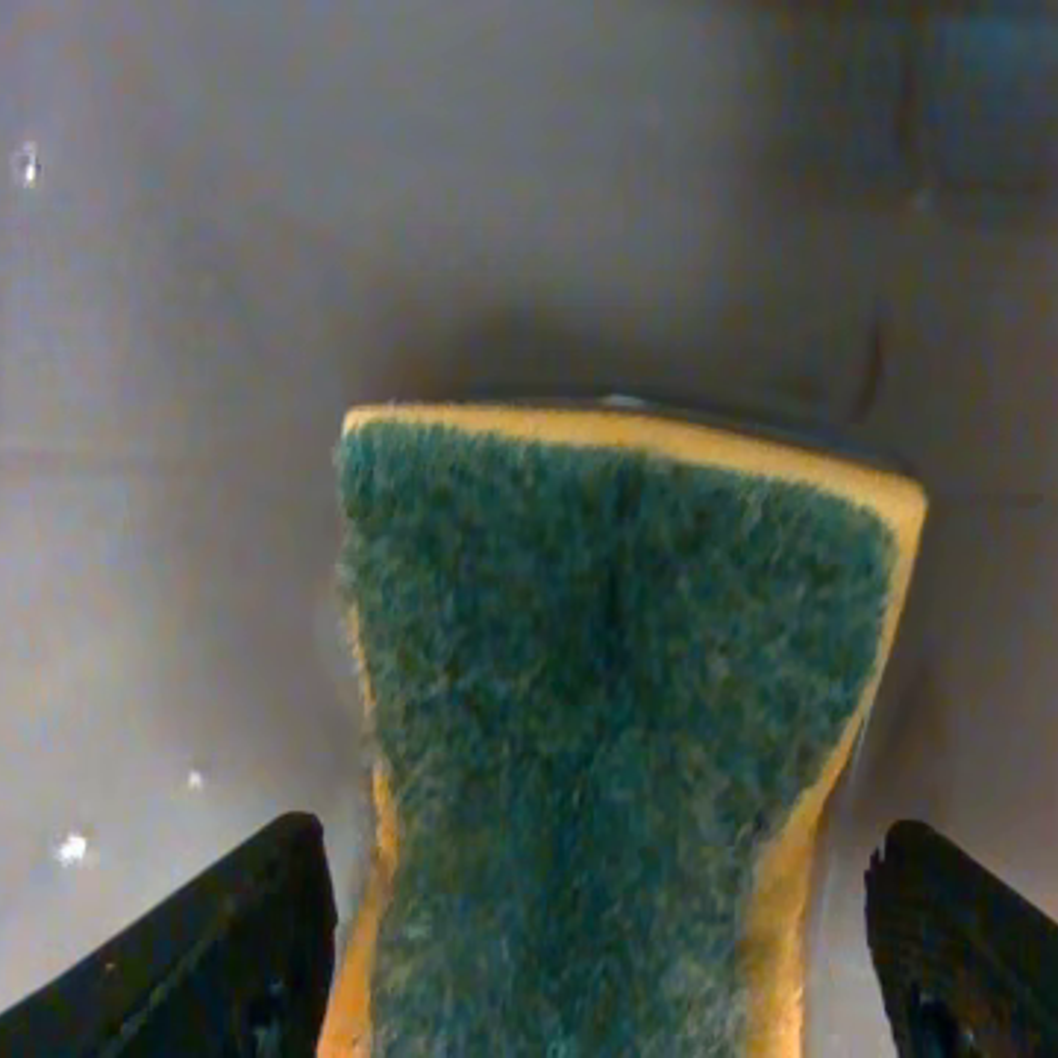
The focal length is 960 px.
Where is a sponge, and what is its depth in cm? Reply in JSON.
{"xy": [624, 571], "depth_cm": 8.2}
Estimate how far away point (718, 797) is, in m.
0.084
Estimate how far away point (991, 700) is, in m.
0.106
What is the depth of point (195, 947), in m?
0.067
